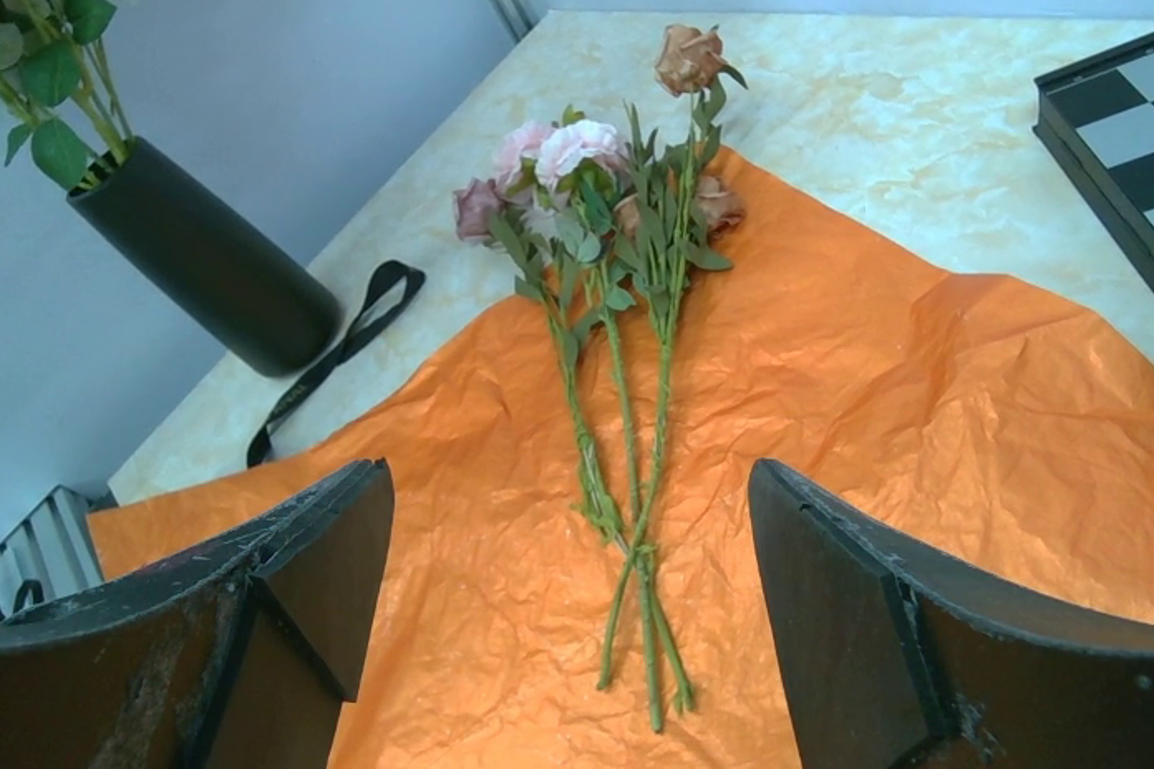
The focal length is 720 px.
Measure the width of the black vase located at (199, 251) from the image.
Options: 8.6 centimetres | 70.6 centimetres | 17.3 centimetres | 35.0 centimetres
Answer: 8.6 centimetres
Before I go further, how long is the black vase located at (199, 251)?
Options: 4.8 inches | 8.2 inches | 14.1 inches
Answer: 8.2 inches
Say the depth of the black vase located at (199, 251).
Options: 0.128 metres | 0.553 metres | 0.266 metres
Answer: 0.553 metres
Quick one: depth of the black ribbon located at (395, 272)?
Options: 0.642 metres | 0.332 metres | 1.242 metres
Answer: 0.642 metres
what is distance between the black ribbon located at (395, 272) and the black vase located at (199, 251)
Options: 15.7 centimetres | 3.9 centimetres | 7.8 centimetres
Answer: 15.7 centimetres
